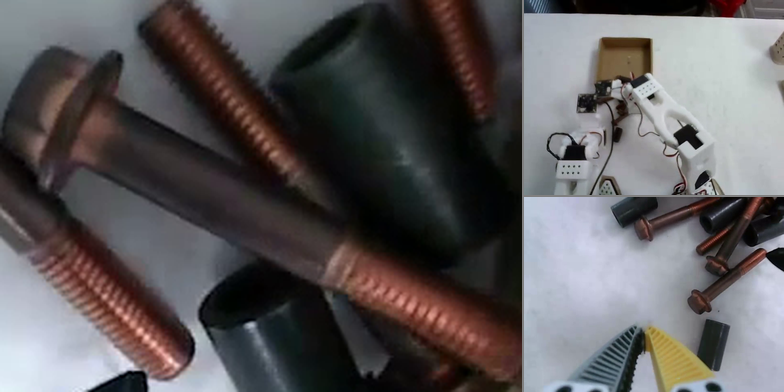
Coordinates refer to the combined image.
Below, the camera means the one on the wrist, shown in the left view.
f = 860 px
Query: what is distance between the spot at [243, 228] and the short sleeve at pixel [293, 368]
Result: 2.6cm
Query: Less than 7cm between the lens and the short sleeve at pixel [293, 368]?
Result: No
Query: Give the depth of the spot at [96, 16] relative to the camera.
Result: 13.2cm
Query: What's the z-distance of the spot at [283, 217] from the camera?
Result: 13.0cm
Query: In this picture, how far from the camera is the spot at [230, 341]?
Result: 13.8cm
Query: I'd like the distance from the camera to the spot at [192, 337].
Result: 15.0cm
